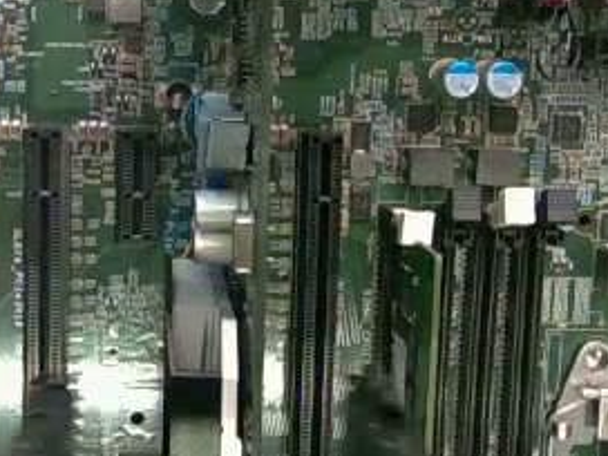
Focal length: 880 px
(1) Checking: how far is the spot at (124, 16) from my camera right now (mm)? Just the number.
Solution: 189
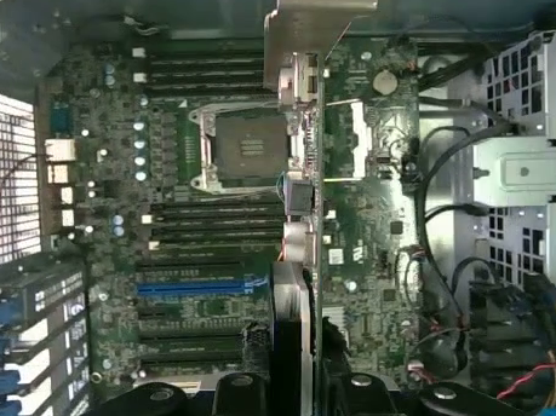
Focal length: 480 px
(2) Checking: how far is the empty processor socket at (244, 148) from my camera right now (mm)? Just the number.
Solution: 397
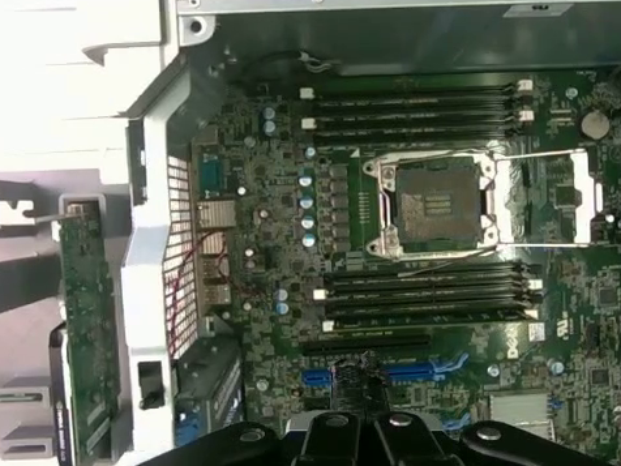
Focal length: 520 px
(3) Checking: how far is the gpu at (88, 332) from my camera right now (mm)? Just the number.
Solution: 321
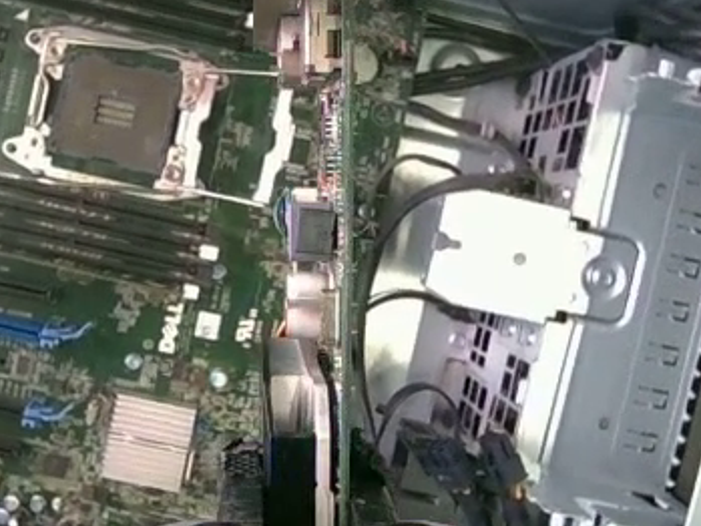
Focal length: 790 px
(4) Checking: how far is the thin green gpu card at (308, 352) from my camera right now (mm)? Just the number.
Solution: 155
